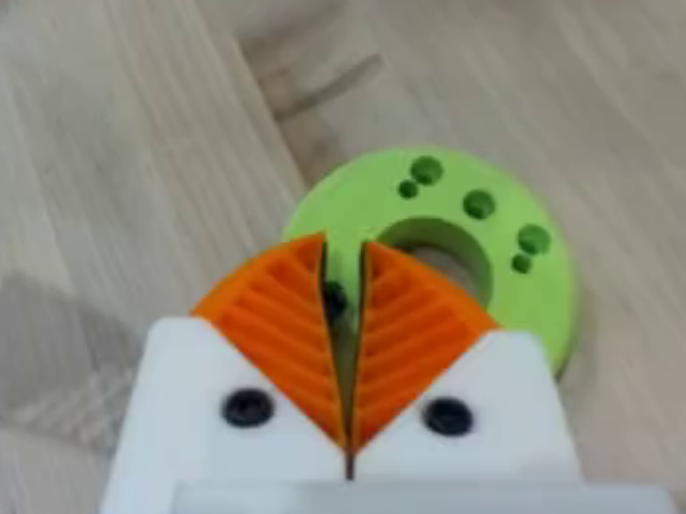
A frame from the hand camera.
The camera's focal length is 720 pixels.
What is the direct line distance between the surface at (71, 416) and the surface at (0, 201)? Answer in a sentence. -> The distance from the surface at (71, 416) to the surface at (0, 201) is 9.0 centimetres.
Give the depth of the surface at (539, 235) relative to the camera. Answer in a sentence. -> Seen from the camera, the surface at (539, 235) lies at a depth of 21.1 centimetres.
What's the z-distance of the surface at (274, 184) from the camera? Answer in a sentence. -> From the lens, the surface at (274, 184) is about 25.8 centimetres away.
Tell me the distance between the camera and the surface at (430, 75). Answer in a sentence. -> The distance between the lens and the surface at (430, 75) is 26.1 centimetres.
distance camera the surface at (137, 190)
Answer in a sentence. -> From the lens, the surface at (137, 190) is about 26.6 centimetres away.
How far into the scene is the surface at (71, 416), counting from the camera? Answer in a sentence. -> The range from the camera to the surface at (71, 416) is 24.5 centimetres.
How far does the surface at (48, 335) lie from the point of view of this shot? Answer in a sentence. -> From the viewpoint of this photo, the surface at (48, 335) is 25.5 centimetres away.
